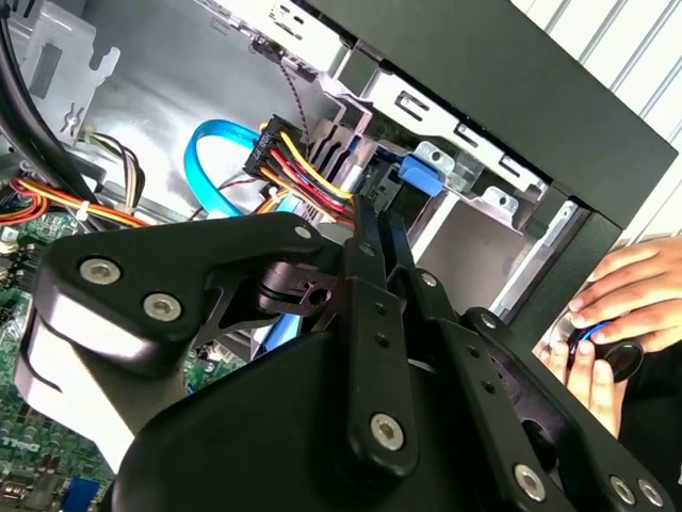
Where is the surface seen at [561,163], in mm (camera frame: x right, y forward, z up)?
(82, 155, 33)

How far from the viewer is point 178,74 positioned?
0.273 metres

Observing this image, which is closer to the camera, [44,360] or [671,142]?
[44,360]

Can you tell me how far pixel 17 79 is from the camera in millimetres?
154

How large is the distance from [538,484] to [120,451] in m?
0.065

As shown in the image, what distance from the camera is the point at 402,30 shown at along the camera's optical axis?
12.9 cm

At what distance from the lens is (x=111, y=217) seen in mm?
202

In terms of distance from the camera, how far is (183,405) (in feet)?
0.213

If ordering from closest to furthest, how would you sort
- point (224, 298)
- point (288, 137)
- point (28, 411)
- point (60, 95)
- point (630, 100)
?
point (224, 298) < point (288, 137) < point (60, 95) < point (28, 411) < point (630, 100)

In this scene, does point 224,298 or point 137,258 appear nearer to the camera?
point 137,258

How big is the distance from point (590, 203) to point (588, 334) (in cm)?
28.2

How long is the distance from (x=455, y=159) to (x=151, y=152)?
8.53 inches

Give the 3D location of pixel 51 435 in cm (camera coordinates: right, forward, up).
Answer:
(-23.0, 33.3, -14.5)

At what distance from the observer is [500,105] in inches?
5.62

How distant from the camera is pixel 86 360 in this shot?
0.068 m

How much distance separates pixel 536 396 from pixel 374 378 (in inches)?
1.92

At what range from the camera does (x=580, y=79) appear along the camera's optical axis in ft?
0.476

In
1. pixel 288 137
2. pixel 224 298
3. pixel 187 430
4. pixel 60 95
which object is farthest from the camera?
pixel 60 95

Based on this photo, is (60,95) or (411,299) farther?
(60,95)

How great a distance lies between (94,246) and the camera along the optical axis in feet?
0.246

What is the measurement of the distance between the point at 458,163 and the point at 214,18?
198 mm

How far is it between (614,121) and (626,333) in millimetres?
288

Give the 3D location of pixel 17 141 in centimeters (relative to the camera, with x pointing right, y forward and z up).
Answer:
(-13.1, 17.0, 4.6)
